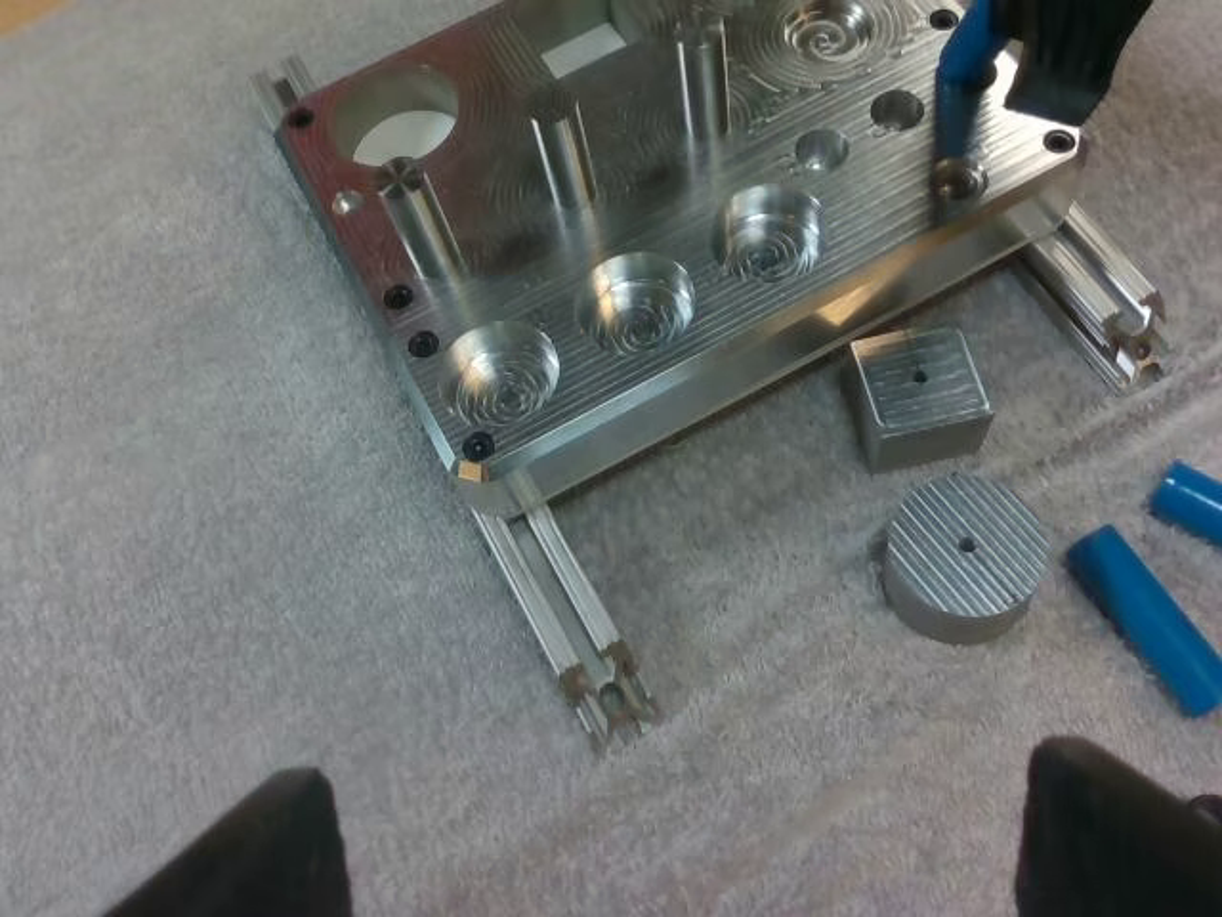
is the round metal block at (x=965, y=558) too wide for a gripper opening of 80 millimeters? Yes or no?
No
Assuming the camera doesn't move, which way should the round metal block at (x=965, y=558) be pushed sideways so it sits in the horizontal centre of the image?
left
